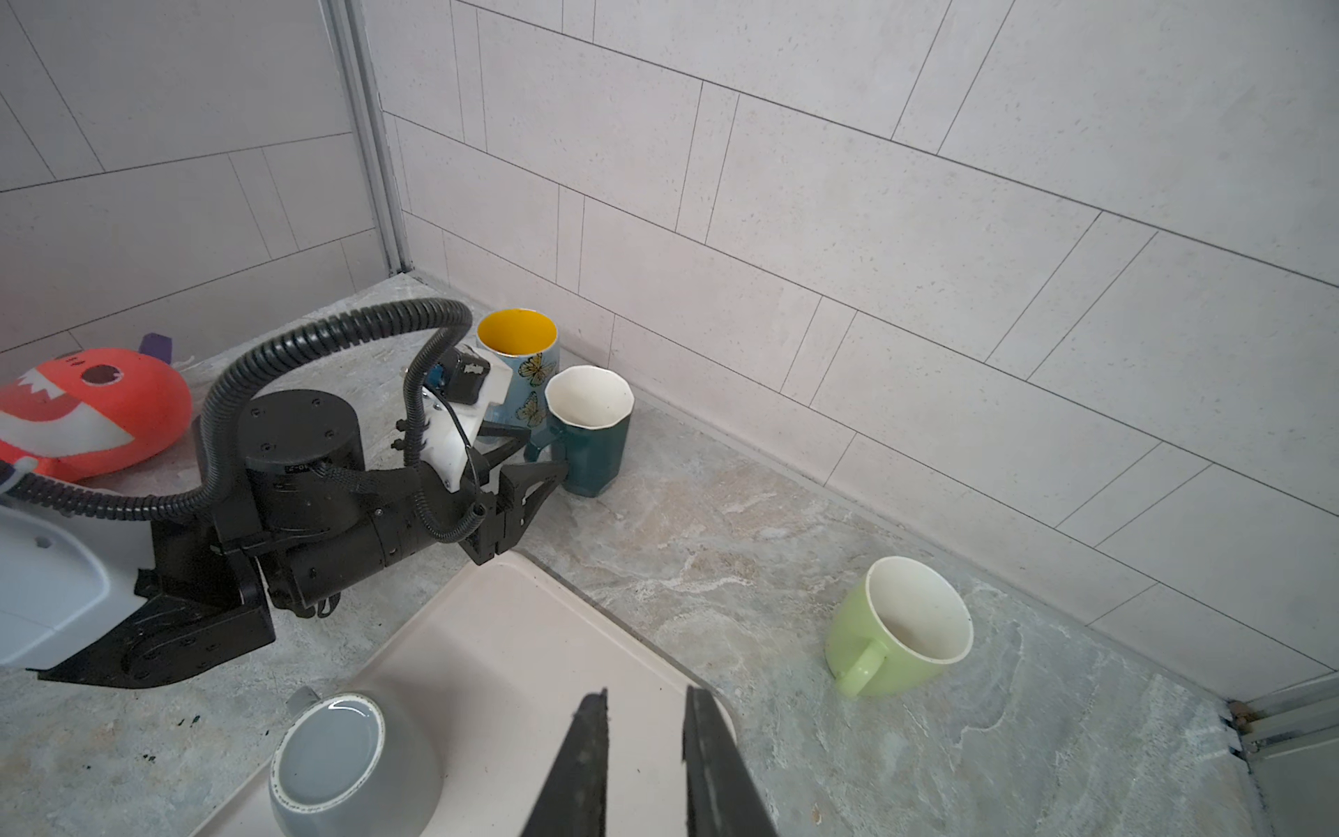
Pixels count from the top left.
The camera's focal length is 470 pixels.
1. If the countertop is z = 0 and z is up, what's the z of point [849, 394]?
0.106 m
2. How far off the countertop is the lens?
0.405 m
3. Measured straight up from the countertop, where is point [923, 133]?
0.336 m
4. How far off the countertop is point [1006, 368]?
0.197 m
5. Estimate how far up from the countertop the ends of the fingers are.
0.303 m
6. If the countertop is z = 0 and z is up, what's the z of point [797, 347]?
0.130 m
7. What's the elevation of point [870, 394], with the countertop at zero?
0.116 m
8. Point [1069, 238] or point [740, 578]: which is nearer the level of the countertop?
point [740, 578]
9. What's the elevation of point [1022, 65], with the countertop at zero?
0.385 m
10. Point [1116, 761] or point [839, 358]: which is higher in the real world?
point [839, 358]
